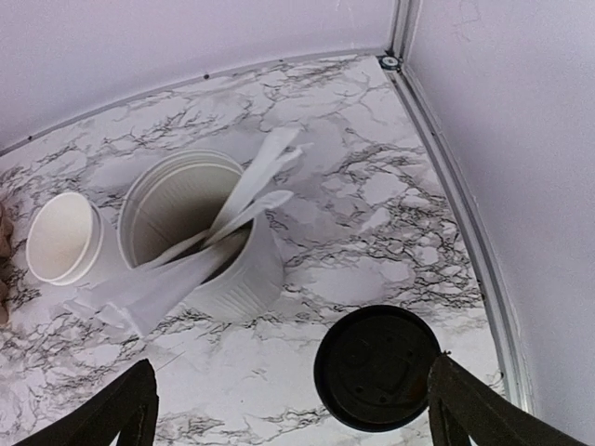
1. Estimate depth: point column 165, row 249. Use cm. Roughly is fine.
26 cm or so.
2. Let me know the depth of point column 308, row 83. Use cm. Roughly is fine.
Approximately 46 cm.
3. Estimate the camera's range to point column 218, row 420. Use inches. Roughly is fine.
The depth is 11 in.
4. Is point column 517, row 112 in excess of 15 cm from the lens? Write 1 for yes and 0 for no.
1
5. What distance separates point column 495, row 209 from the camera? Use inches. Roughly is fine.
14 in.
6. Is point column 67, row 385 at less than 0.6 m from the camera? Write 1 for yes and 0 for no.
1
